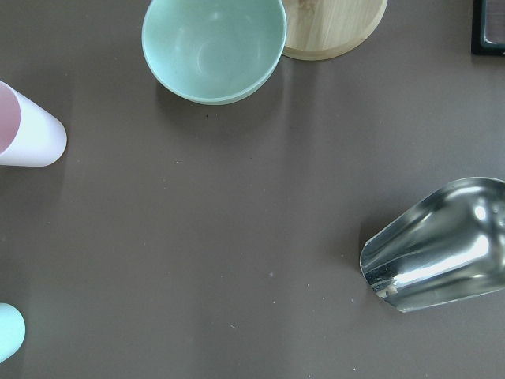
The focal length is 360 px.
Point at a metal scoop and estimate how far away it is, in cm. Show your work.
Pixel: (438, 248)
Opposite edges: (426, 198), (451, 301)
Apparent size = sqrt((451 - 426)^2 + (301 - 198)^2) = 106 px
Real size: about 9.1 cm
Depth = focal length * real size / apparent size = 360 * 9.1 / 106 = 30.9 cm
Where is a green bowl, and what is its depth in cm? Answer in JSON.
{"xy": [214, 48], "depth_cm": 37.8}
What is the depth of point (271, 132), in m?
0.372
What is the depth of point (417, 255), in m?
0.307
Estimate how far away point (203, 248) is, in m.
0.368
